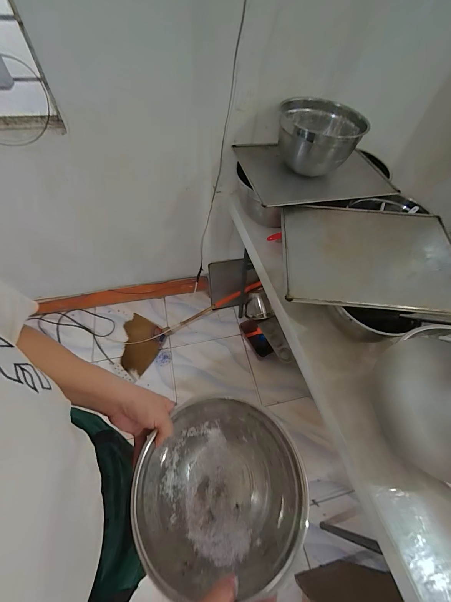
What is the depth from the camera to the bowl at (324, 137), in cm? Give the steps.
Edges: (278, 129), (369, 129)
Real size parallel to the image plane ≈ 27.2 cm
Size in the image = 369 − 278 = 91 px
Focal length ≈ 250 px
Depth = focal length × real size ÷ size in the image = 250 × 27.2 ÷ 91 = 74.7 cm
